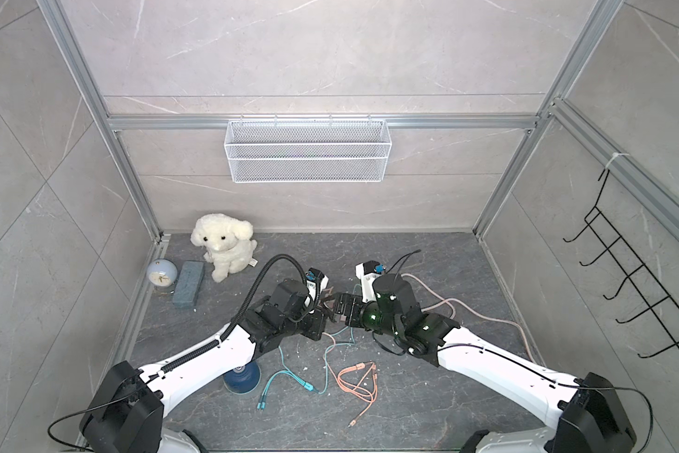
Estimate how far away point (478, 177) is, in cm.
109.8
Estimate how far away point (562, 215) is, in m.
0.902
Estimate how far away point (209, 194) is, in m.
1.137
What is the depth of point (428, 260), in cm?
115.8
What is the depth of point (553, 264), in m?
0.935
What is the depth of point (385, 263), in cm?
114.2
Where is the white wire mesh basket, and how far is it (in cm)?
(261, 156), 95.6 cm
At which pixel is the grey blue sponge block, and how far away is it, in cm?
(190, 276), 106.7 cm
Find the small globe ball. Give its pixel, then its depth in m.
(162, 273), 1.022 m
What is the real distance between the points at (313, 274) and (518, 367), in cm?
39.4
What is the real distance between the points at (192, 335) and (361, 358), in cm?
48.3
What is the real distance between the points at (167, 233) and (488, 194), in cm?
114.6
